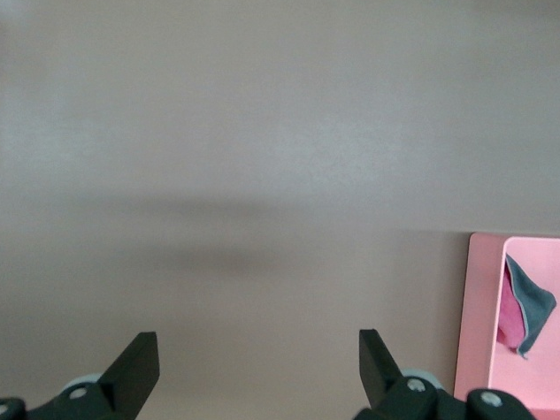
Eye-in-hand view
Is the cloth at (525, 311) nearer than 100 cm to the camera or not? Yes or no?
Yes
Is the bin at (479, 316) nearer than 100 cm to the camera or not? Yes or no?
Yes
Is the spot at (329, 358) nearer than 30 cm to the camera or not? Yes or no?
No
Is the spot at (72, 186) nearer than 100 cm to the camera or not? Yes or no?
Yes
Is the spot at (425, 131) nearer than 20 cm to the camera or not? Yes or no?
No
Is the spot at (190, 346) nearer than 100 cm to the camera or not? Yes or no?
Yes
